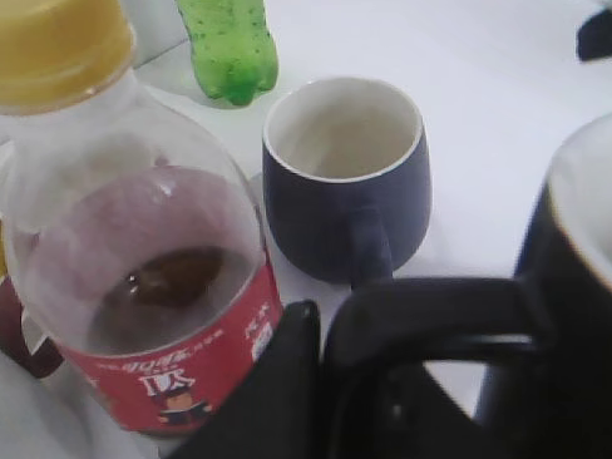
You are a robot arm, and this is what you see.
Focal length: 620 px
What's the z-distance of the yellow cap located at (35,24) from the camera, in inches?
4.1 inches.

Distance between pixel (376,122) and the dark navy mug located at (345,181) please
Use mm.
62 millimeters.

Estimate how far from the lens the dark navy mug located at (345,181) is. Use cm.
25.4 centimeters.

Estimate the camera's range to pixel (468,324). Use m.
0.085 meters.

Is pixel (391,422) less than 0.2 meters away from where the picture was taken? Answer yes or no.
Yes.

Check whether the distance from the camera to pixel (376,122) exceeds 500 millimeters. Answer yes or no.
No.

